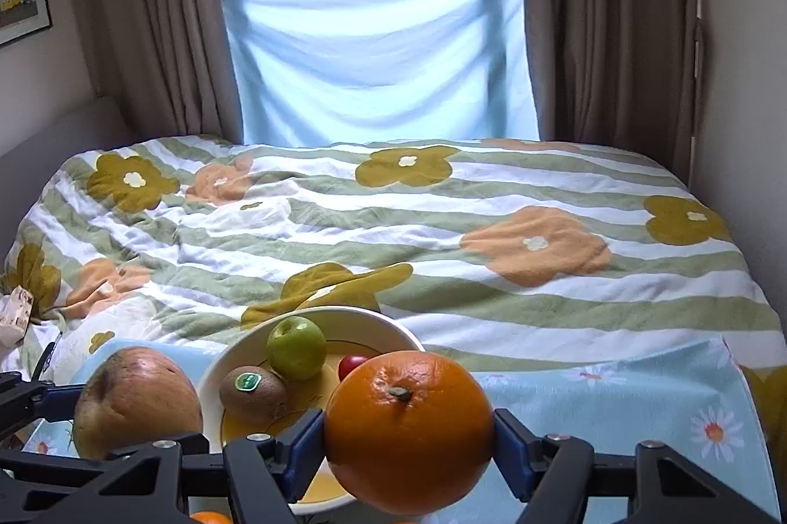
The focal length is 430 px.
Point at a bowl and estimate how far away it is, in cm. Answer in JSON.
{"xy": [352, 330], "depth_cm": 38.8}
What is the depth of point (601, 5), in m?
0.94
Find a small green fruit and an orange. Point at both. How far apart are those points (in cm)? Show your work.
Small green fruit: at (294, 346), depth ≈ 34.0 cm
Orange: at (407, 422), depth ≈ 11.4 cm
Difference in the image plane ≈ 8.9 cm
Depth difference = 34.0 - 11.4 = 22.6 cm
Distance = √(difference in the image plane² + depth difference²) = √(8.9² + 22.6²) = 24.3 cm
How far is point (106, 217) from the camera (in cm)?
101.1
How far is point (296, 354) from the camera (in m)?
0.34
